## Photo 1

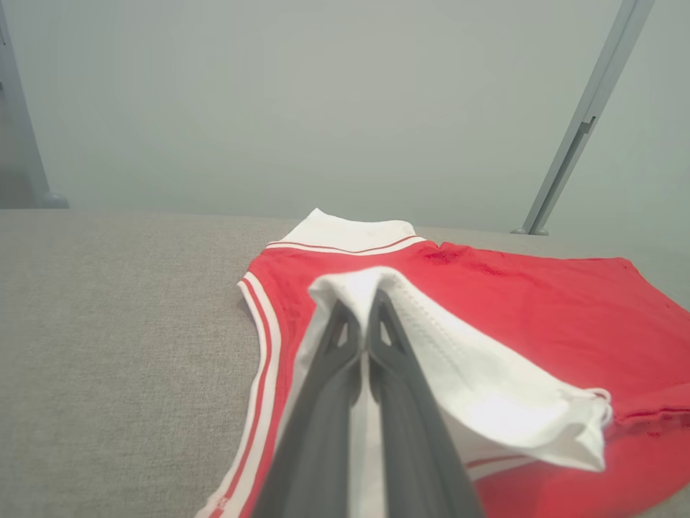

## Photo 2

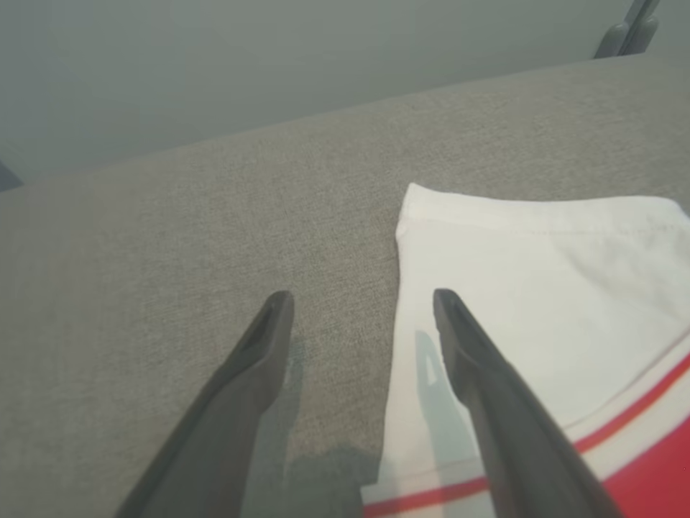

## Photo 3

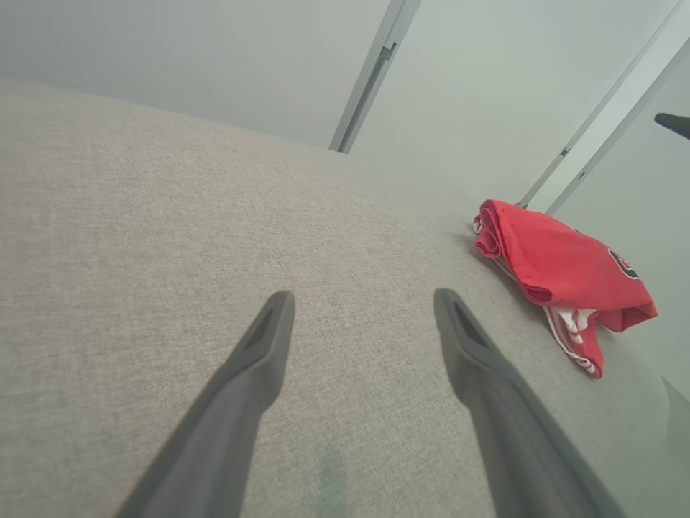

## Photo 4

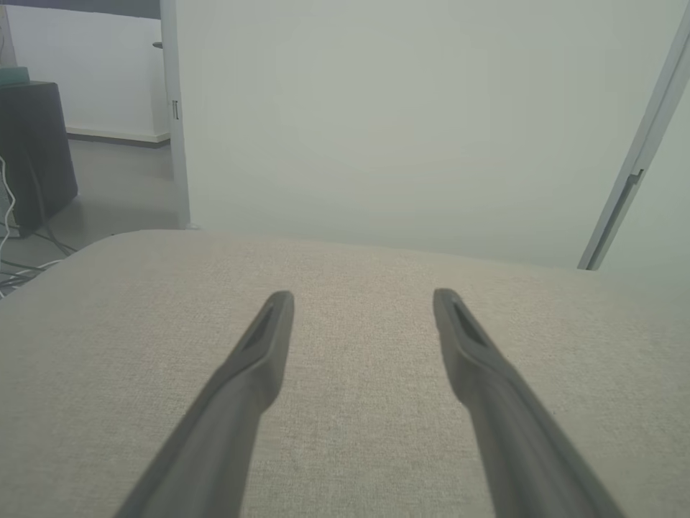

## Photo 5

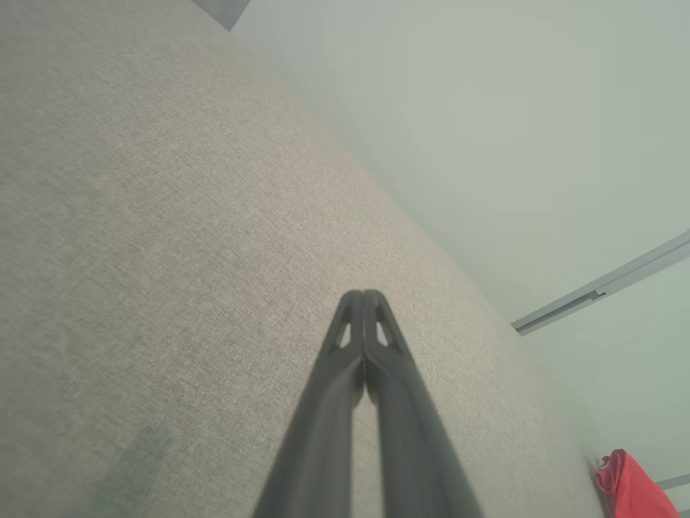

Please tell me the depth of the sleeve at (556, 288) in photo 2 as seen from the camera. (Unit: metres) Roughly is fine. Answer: 0.14 meters
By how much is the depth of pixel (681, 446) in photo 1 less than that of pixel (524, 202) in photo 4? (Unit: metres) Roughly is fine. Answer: 0.60 meters
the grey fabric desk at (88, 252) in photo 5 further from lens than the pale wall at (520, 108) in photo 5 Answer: no
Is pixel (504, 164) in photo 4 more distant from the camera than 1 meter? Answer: no
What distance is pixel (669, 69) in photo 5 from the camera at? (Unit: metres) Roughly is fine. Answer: 0.55 meters
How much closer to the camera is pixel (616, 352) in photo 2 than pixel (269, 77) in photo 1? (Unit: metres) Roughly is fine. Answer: 0.47 meters
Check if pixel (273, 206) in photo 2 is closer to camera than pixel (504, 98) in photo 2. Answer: yes
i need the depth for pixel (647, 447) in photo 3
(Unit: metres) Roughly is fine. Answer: 0.27 meters
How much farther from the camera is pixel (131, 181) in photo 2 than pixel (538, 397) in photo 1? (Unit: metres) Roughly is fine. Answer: 0.08 meters
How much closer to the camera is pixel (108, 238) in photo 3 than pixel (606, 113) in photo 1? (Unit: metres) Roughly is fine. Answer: 0.49 meters
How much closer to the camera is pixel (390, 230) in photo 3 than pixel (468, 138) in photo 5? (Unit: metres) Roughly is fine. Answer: 0.40 meters
